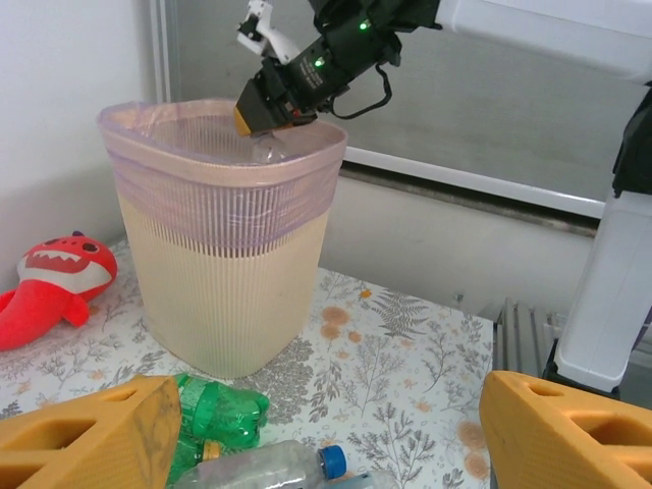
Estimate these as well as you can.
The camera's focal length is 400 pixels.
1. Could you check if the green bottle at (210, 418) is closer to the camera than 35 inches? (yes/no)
yes
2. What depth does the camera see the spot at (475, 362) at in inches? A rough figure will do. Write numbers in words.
twenty-four inches
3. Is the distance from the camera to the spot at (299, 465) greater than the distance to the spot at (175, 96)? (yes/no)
no
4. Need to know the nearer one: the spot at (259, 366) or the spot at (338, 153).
the spot at (338, 153)
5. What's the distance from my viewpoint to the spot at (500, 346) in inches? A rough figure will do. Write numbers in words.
twenty-six inches
